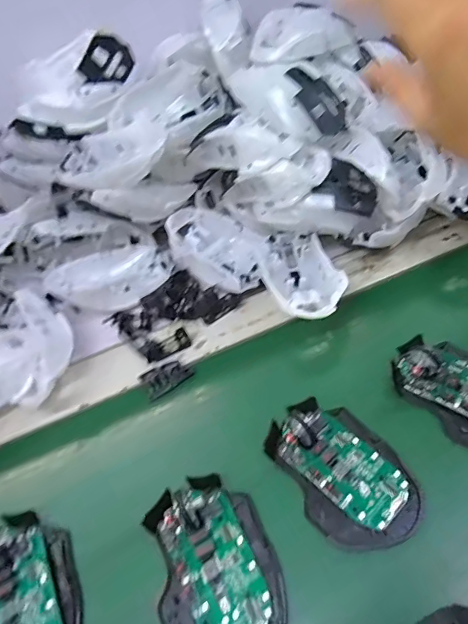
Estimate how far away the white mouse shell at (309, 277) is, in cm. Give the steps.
Edges: (260, 276), (347, 276)
Actual size ~ 7.9 cm
Size in pixels = 347 - 260 = 87 px
Focal length ~ 450 px
Distance = focal length * actual size / size in pixels = 450 * 7.9 / 87 = 40.9 cm
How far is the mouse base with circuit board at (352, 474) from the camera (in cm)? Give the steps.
Edges: (293, 404), (396, 545)
Actual size ~ 11.8 cm
Size in pixels = sqrt((396 - 293)**2 + (545 - 404)**2) = 175 px
Distance = focal length * actual size / size in pixels = 450 * 11.8 / 175 = 30.3 cm
